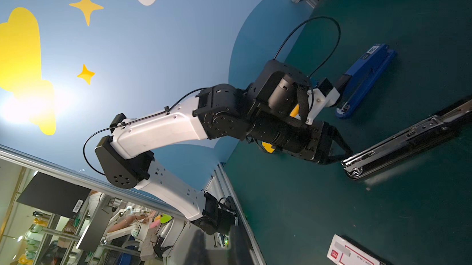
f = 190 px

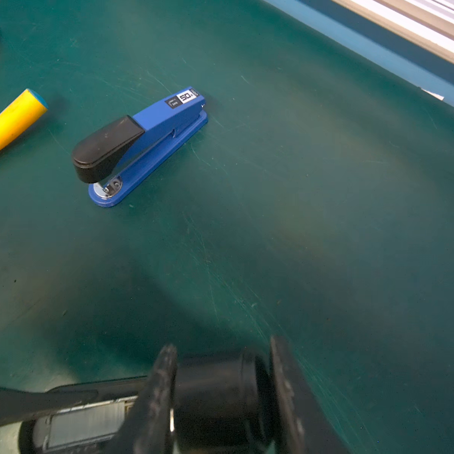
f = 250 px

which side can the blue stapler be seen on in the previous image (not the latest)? right
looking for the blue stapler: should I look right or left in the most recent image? left
